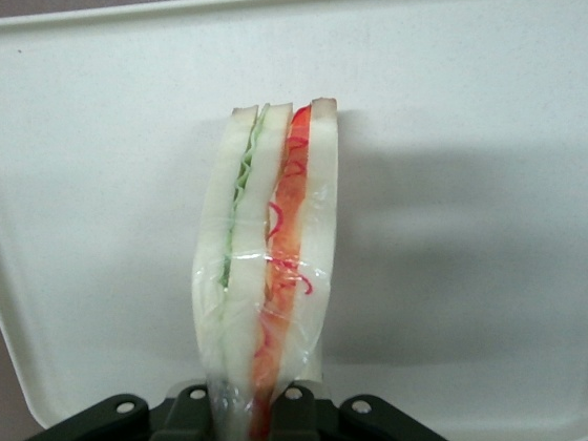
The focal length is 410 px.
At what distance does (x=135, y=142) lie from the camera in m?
0.221

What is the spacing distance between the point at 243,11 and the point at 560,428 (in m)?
0.312

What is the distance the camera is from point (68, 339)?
26.4cm

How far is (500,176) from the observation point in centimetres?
21.4

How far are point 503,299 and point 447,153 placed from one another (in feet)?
0.306

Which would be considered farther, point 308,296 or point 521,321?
point 521,321

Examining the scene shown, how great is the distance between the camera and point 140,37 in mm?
205

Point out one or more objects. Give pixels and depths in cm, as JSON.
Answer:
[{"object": "tray", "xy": [495, 290], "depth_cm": 23.3}, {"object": "sandwich", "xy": [269, 256], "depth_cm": 13.9}]

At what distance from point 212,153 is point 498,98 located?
0.485 ft

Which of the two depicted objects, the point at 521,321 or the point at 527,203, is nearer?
the point at 527,203

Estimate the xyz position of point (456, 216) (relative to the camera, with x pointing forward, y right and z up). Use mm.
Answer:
(221, 88, 2)

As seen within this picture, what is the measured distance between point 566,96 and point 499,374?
0.164 m

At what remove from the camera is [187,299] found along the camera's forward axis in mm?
249

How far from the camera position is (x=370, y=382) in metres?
0.257

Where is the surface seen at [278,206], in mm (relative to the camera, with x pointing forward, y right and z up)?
(150, -6, 5)

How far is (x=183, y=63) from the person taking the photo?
0.208 m

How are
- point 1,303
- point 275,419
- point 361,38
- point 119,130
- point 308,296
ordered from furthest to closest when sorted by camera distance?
point 1,303 → point 119,130 → point 361,38 → point 308,296 → point 275,419

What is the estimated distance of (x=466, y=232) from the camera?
0.224 meters
